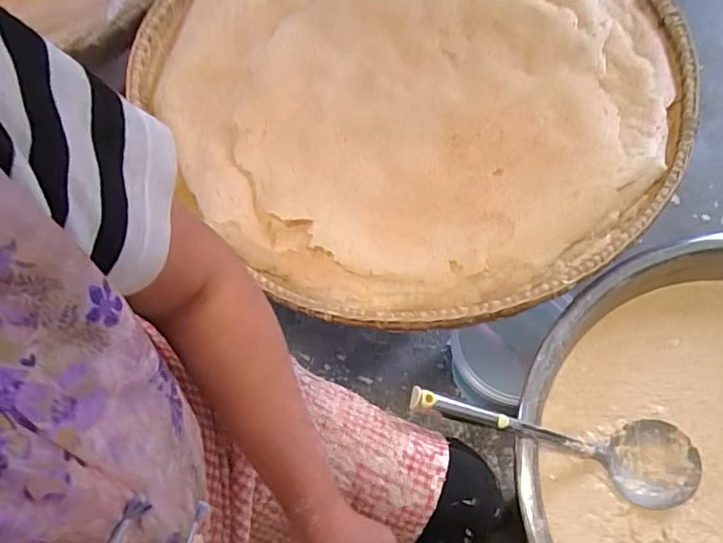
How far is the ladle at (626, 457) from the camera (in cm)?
64.1
